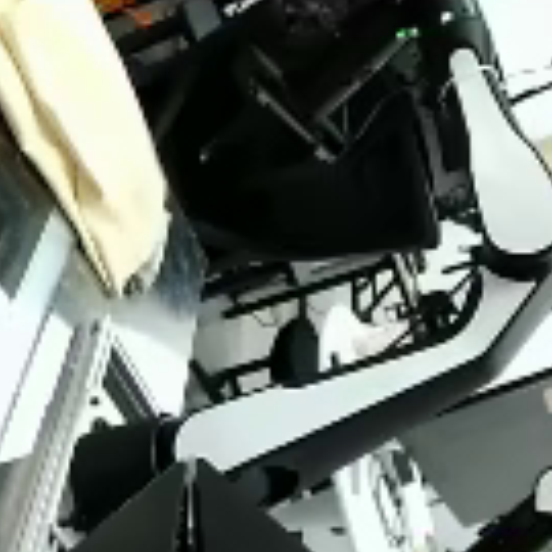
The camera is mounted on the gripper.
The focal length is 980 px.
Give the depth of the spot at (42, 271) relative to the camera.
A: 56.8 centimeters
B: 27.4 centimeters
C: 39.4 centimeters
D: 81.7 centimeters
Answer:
D
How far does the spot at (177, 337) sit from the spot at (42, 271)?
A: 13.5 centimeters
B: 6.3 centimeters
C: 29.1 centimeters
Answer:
C
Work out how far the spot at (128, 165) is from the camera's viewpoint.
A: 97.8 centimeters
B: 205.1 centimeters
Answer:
A
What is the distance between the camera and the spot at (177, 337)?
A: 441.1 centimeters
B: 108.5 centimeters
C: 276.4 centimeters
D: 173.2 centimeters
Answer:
B
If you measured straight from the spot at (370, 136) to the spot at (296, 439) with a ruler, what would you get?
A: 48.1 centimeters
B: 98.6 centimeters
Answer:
B
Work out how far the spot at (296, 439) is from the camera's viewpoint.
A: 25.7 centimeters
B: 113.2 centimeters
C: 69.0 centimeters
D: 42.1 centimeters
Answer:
C
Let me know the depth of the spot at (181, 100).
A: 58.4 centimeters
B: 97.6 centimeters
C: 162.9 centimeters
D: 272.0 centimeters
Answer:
C
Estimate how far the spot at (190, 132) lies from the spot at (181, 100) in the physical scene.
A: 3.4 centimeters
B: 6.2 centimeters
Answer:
B
